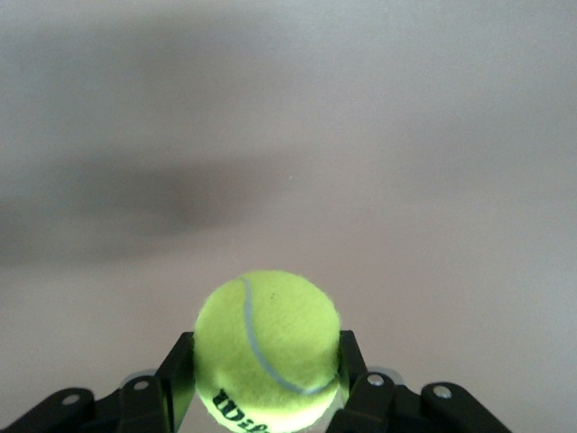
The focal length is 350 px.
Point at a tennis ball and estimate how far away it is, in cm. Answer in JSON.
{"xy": [267, 328], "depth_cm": 12.4}
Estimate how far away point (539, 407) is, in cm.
60.7
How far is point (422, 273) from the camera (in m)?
0.42
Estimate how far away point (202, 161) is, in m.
0.33
